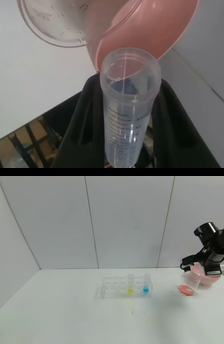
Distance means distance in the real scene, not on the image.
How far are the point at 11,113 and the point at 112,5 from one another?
247 millimetres

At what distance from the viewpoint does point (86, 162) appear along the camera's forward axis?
73 mm

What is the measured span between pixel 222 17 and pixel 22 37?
11.12 inches

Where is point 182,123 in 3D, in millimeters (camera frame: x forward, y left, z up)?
(87, -31, -17)

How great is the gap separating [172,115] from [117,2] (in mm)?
126

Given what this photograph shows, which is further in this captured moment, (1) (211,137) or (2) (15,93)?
(1) (211,137)

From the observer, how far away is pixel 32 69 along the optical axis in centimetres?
27.7

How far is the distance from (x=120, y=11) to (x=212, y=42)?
23.8cm

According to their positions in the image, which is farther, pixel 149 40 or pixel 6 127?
pixel 6 127

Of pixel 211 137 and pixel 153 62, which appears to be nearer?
pixel 153 62

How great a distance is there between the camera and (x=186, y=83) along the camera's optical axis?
47.9 centimetres

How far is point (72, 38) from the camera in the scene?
276 mm

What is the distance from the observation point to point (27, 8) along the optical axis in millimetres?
204

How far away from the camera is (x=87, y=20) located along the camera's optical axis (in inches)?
8.91

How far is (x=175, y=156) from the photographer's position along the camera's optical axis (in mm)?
74

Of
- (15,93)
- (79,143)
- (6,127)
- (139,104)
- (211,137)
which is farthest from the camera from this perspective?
(211,137)

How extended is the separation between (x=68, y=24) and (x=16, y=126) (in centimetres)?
22.5

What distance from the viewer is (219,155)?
1.681 feet

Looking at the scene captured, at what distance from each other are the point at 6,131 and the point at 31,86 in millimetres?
120

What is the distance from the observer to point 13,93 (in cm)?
29.3

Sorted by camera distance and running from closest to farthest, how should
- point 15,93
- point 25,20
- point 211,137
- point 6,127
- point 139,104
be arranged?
point 139,104
point 25,20
point 15,93
point 6,127
point 211,137

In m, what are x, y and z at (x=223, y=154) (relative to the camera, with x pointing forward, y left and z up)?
(0.493, -0.277, -0.176)

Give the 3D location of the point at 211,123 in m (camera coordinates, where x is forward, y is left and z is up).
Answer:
(0.471, -0.233, -0.092)
